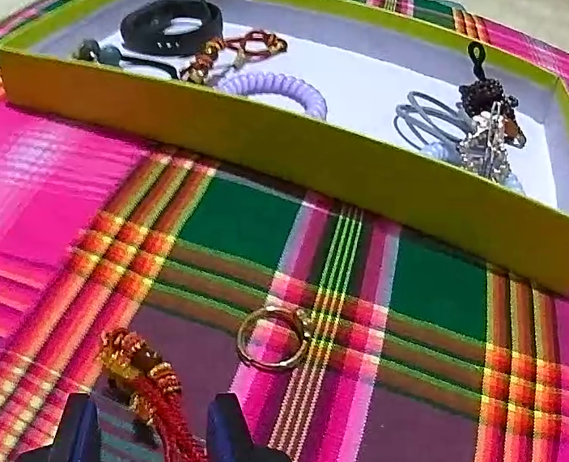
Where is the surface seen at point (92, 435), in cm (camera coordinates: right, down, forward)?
(-4.0, 4.5, 9.6)

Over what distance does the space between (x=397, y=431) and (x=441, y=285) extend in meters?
0.060

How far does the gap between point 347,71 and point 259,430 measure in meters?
0.214

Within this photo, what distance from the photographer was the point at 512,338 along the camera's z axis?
159 mm

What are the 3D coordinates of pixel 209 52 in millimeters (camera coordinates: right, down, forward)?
(-33, -88, 232)

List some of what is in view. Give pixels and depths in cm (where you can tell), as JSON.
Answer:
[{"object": "yellow-green box", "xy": [314, 143], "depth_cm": 18.0}, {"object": "purple coil", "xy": [273, 86], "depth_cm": 24.0}, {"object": "gold ring", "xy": [271, 337]}, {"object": "black band", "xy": [172, 26]}]

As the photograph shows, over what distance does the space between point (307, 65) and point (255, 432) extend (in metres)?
0.212

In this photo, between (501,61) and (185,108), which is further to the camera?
(501,61)

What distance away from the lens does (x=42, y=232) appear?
0.163 meters

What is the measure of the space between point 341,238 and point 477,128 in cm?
9.3

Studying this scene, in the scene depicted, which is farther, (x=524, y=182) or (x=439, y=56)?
(x=439, y=56)

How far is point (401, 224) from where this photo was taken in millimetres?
191

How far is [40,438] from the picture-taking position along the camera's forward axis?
0.111 m

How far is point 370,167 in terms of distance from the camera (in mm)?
178

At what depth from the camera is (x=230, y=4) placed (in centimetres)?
30.6

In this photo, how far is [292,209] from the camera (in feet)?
0.615

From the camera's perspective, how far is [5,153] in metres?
0.194

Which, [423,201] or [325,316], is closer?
[325,316]
